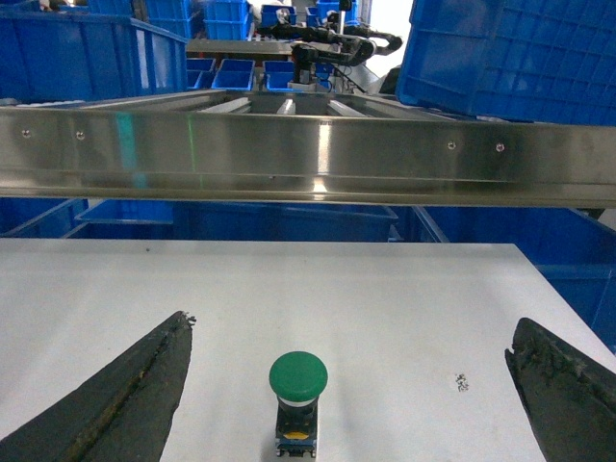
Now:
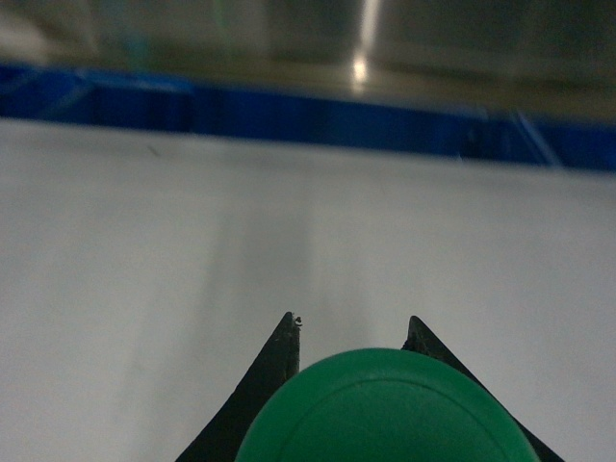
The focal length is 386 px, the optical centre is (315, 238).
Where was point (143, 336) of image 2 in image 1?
hidden
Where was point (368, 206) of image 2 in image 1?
[295, 270]
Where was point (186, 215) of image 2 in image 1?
[172, 283]
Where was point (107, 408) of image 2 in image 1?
hidden
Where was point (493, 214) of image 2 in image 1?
[380, 268]
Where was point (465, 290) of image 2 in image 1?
[358, 311]
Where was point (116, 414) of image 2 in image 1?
hidden
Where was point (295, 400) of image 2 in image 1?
on the gripper
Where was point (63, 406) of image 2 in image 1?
hidden
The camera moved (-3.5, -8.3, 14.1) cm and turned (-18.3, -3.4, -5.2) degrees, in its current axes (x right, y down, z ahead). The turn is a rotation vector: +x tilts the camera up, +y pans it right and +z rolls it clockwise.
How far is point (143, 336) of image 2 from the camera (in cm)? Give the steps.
In image 1: hidden, so can't triangulate
Depth by eye ≈ 22.7 cm
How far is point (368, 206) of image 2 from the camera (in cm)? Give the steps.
In image 1: (295, 270)
Lens distortion: small
Without the rotation = (295, 270) rotated by (18.3, 3.4, 5.2) degrees = (321, 144)
Parallax in y = 144 − 206 = -62 px
Pixels from centre = 144 − 238 = -94 px
Depth = (focal length × move down − pixels from centre × move ahead) ÷ parallax = (386 × (-8.3) − (-94) × 14.1) ÷ (-62) = (-3203.8 − (-1325.4)) ÷ (-62) = -1878.4 ÷ (-62) = 30.3 cm
